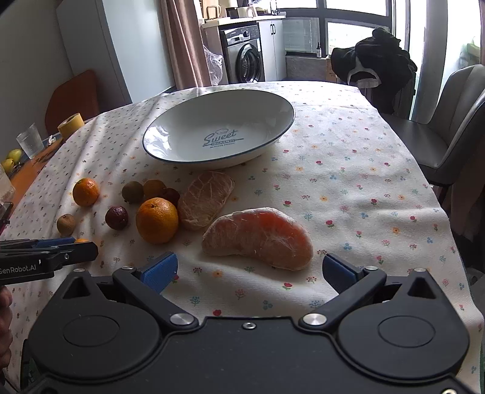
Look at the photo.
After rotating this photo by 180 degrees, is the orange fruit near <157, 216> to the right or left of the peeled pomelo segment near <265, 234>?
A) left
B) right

B) right

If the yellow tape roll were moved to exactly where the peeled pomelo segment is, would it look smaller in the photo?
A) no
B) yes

A) no

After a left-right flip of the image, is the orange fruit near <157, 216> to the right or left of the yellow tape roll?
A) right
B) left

B) left

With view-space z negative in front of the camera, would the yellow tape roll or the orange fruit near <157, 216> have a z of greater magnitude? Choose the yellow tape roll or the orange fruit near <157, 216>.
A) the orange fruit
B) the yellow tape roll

B) the yellow tape roll

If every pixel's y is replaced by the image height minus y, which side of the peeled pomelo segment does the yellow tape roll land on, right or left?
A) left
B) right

A) left

